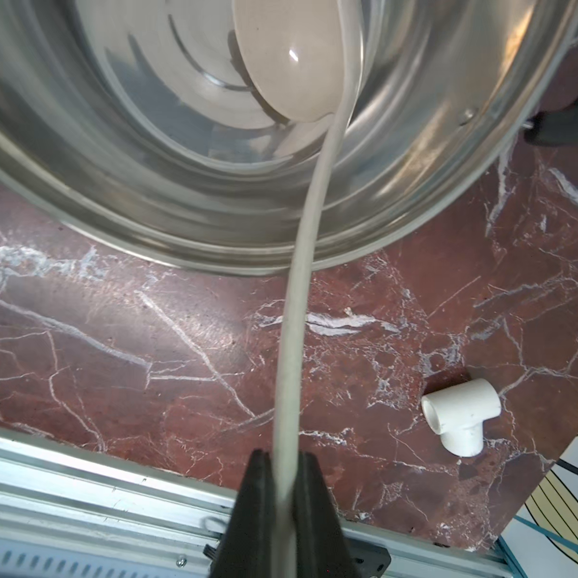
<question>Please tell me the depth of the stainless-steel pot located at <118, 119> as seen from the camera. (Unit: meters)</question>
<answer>0.20 m from the camera.</answer>
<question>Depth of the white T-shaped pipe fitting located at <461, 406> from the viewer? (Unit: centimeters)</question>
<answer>Roughly 30 cm.</answer>
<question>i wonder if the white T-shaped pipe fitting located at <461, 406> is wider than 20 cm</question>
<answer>No</answer>
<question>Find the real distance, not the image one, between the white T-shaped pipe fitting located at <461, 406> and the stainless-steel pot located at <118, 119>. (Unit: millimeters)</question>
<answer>I get 347 mm.</answer>
